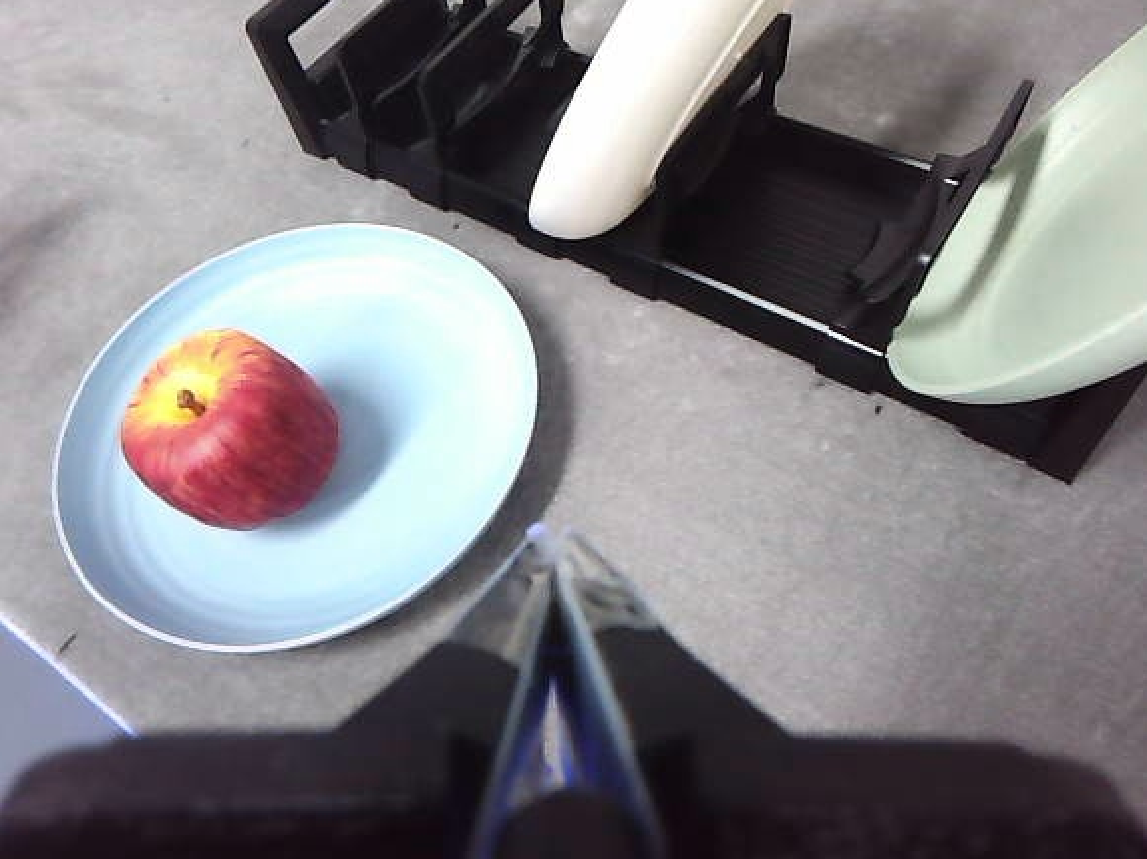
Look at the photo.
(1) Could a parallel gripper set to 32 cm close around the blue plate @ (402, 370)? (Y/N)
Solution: Y
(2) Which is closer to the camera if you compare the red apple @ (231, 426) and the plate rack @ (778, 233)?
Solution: The red apple
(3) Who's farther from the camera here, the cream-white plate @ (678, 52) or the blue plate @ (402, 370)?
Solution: The blue plate
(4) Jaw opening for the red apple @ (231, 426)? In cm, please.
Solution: 7.6 cm
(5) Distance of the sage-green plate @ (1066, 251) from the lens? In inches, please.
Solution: 13.2 in
